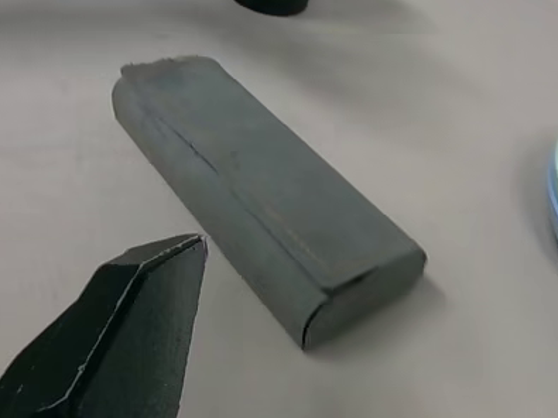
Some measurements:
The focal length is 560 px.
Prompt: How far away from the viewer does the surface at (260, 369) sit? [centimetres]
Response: I'd estimate 17.9 cm.

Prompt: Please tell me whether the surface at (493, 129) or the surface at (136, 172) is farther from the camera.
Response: The more distant is the surface at (493, 129).

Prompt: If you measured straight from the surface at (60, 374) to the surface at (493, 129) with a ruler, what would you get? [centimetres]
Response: It comes to 30.3 cm.

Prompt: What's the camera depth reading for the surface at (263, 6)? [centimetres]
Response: Its depth is about 39.2 cm.

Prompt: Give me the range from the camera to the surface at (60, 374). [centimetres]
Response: Somewhere near 6.3 cm.

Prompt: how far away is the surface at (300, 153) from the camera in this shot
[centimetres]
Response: Its depth is about 22.3 cm.

